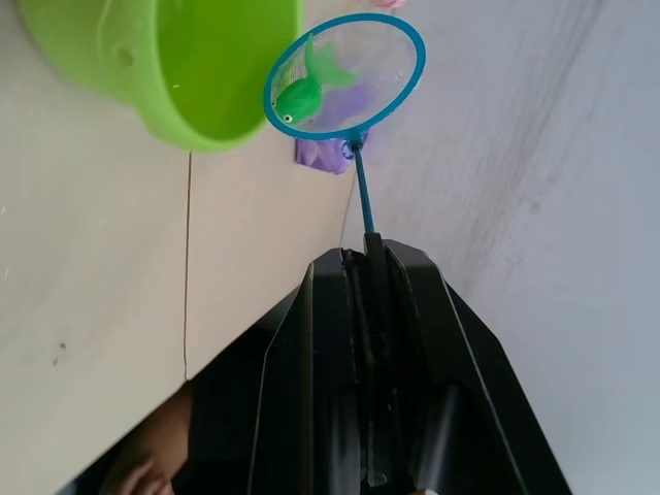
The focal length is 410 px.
Find a green fish and give the pixel. Don't guess: give "skip" if it isn't shown.
(303, 93)
